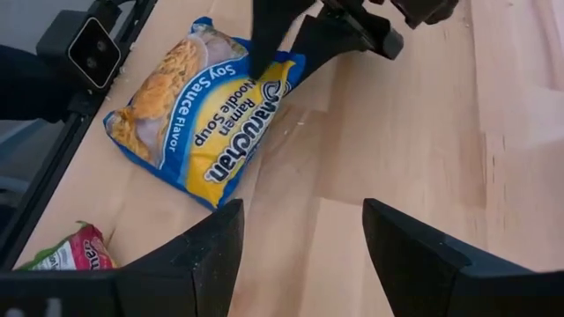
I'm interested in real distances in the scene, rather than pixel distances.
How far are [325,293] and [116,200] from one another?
0.555 ft

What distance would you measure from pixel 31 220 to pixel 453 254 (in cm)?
26.5

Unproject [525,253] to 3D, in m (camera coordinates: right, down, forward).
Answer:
(0.188, 0.071, 0.214)

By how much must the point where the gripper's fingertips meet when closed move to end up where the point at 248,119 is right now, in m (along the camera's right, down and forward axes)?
(-0.033, -0.048, 0.096)

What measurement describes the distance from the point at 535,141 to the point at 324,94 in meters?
0.193

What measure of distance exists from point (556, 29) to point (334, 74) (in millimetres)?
256

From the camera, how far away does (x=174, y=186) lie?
0.213 metres

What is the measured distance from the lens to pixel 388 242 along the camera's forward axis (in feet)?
0.281

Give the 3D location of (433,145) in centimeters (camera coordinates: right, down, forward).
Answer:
(13.3, -1.3, 24.5)

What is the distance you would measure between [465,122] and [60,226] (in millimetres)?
343

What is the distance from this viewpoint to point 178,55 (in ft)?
0.705

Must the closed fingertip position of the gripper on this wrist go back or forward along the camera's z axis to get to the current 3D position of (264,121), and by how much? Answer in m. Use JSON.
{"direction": "forward", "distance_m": 0.099}

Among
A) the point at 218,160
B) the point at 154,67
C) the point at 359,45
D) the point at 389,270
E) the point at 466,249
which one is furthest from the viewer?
the point at 154,67

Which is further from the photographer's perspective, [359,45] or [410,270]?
[359,45]

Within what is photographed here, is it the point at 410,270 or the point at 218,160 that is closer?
the point at 410,270

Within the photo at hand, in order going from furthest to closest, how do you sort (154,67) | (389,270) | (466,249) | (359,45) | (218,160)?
(154,67)
(359,45)
(218,160)
(389,270)
(466,249)

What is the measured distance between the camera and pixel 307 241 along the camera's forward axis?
0.689 ft

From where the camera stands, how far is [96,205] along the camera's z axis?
213mm

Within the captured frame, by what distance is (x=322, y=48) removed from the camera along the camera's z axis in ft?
0.748

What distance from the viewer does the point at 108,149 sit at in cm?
23.0

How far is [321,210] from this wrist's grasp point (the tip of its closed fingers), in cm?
11.4

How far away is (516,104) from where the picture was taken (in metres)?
0.266

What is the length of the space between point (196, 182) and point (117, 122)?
0.079 metres

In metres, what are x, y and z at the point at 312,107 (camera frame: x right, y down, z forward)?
(0.029, -0.047, 0.253)

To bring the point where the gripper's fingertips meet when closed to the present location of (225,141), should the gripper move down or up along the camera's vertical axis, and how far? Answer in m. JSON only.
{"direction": "up", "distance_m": 0.032}

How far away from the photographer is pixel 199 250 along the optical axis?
2.56 inches

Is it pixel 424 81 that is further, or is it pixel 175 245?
pixel 424 81
